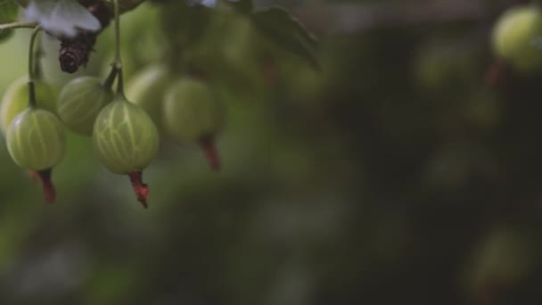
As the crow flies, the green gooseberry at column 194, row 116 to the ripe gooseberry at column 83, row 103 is 5 centimetres.
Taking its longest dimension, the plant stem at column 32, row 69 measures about 2 centimetres.
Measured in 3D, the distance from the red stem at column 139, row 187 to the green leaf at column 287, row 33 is 6 centimetres.
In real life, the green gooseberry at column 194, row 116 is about 3 centimetres long.
